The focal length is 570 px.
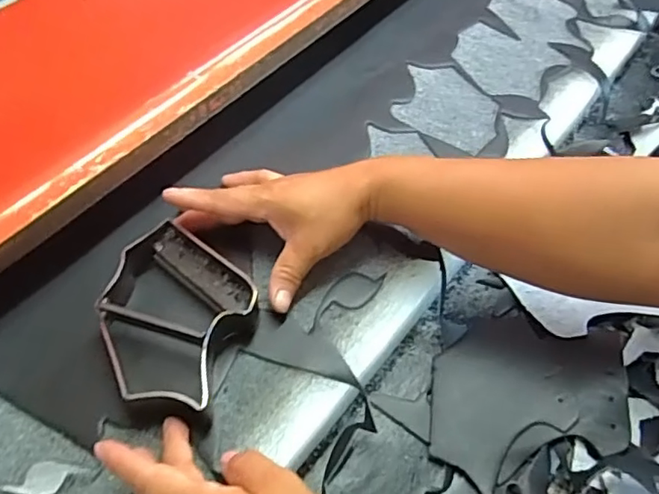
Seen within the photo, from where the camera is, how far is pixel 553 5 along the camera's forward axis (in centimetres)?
69.5

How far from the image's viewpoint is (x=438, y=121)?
1.871ft

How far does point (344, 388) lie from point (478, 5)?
523mm

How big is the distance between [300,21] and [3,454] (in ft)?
1.416

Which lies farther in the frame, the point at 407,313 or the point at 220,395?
the point at 407,313

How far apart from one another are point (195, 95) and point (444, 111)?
24.9 centimetres

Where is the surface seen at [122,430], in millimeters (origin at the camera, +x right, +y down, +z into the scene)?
(-137, 122, 379)

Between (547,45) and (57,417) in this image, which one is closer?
(57,417)

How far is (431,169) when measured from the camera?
42.1 cm

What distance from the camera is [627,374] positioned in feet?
1.364

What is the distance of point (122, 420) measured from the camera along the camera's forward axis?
38.4 cm

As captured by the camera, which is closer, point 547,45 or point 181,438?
point 181,438

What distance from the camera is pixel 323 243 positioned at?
0.426 metres

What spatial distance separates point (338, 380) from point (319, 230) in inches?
4.31

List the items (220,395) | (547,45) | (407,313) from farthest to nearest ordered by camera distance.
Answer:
1. (547,45)
2. (407,313)
3. (220,395)

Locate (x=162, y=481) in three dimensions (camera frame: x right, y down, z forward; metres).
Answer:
(-0.090, 0.126, 0.308)

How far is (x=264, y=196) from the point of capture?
43.0 centimetres

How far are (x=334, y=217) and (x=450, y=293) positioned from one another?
0.442 feet

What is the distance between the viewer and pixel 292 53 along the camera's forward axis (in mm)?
547

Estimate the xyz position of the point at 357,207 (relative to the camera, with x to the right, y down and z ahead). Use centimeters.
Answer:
(2.1, -2.9, 42.5)

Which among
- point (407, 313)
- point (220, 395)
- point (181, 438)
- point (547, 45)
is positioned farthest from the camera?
point (547, 45)

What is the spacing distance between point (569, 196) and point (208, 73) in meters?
0.310

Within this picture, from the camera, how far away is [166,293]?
44.8 cm
